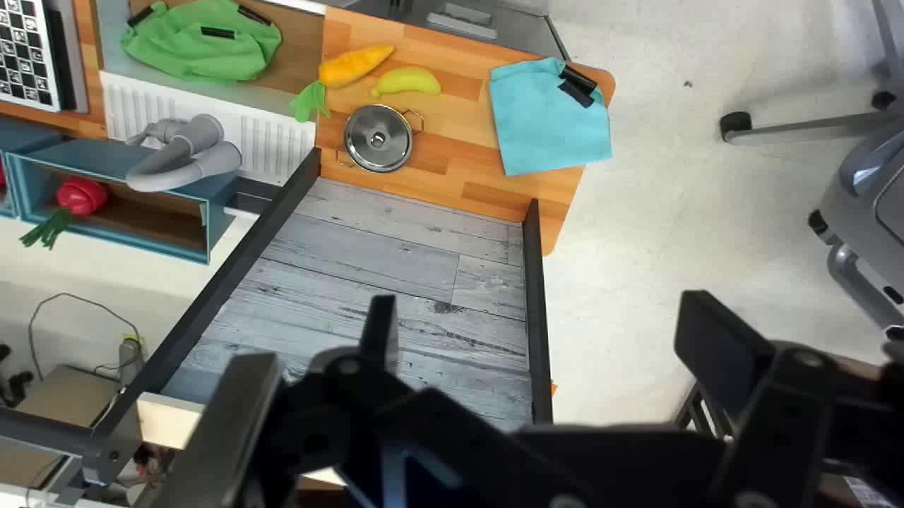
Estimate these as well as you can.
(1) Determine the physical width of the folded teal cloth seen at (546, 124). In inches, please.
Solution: Roughly 5.7 inches.
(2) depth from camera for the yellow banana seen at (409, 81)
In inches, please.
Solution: Roughly 27.6 inches.
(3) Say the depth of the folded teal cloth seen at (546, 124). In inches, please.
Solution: Roughly 27.9 inches.
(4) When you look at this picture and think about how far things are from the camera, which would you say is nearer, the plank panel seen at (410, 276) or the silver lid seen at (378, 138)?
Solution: The plank panel.
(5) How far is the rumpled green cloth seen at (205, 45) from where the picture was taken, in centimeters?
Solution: Roughly 77.6 centimeters.
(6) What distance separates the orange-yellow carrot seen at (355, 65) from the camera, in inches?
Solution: Roughly 27.0 inches.
